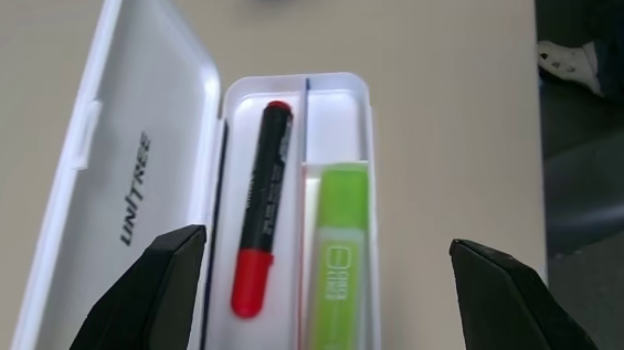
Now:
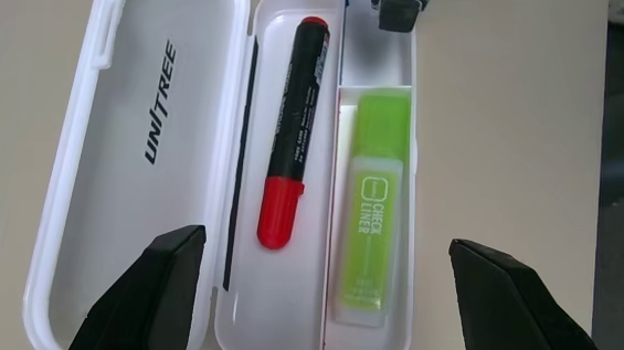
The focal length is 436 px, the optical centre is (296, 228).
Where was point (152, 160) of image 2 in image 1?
[128, 242]
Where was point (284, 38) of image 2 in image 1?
[251, 120]
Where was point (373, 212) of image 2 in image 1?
[339, 279]
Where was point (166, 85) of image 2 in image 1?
[141, 172]
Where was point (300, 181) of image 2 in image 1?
[270, 252]
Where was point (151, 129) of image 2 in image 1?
[127, 214]
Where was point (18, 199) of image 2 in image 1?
[0, 278]
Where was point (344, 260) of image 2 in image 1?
[312, 326]
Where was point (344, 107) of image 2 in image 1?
[309, 181]
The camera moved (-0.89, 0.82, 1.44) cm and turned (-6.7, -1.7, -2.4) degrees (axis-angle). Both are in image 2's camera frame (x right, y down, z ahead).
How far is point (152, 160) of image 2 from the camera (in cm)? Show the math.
Same point in image 1: (128, 242)
Lens distortion: small
With the camera's turn undone = (128, 242) rotated by (6.7, 1.7, 2.4) degrees = (143, 184)
Shift in y = 184 − 160 = 24 px
Pixels from centre = 184 − 228 = -44 px
Depth = (focal length × move down − pixels from centre × move ahead) ÷ shift = (436 × 0.82 − (-44) × 1.44) ÷ 24 = (357.52 − (-63.36)) ÷ 24 = 420.88 ÷ 24 = 17.5 cm
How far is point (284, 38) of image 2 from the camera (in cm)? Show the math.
Same point in image 1: (251, 120)
Lens distortion: small
With the camera's turn undone = (251, 120) rotated by (6.7, 1.7, 2.4) degrees = (268, 63)
Shift in y = 63 − 38 = 25 px
Pixels from centre = 63 − 228 = -165 px
Depth = (focal length × move down − pixels from centre × move ahead) ÷ shift = (436 × 0.82 − (-165) × 1.44) ÷ 25 = (357.52 − (-237.6)) ÷ 25 = 595.12 ÷ 25 = 23.8 cm
